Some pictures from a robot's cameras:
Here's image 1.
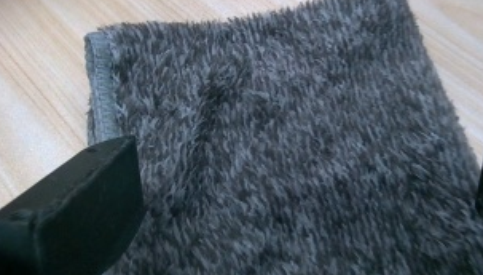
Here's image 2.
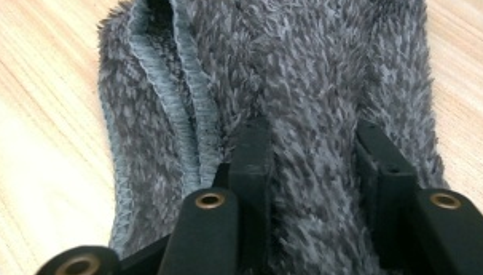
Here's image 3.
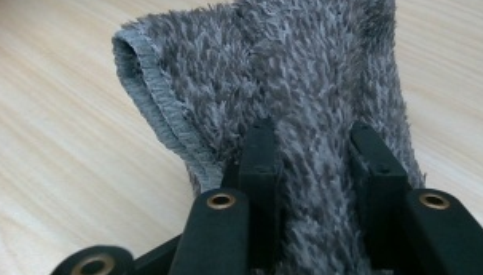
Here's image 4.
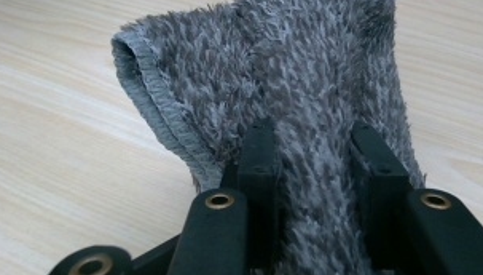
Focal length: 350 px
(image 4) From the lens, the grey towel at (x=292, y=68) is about ninety-nine millimetres away.
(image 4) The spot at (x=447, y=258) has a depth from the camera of fifty-three millimetres.
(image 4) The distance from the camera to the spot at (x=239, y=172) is seventy-five millimetres.
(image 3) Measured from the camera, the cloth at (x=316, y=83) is ninety-five millimetres away.
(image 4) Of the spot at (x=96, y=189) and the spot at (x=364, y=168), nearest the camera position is the spot at (x=364, y=168).
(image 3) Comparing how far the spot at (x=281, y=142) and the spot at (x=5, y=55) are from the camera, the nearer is the spot at (x=281, y=142).
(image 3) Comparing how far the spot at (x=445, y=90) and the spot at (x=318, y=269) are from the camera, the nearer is the spot at (x=318, y=269).
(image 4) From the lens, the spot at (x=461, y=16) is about two hundred ninety-three millimetres away.
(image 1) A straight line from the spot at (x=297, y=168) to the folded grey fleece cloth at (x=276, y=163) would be seven millimetres long.
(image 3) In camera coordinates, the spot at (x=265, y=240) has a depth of seventy-eight millimetres.
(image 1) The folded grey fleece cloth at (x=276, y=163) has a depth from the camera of one hundred eighteen millimetres.
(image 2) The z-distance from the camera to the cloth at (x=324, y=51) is one hundred two millimetres.
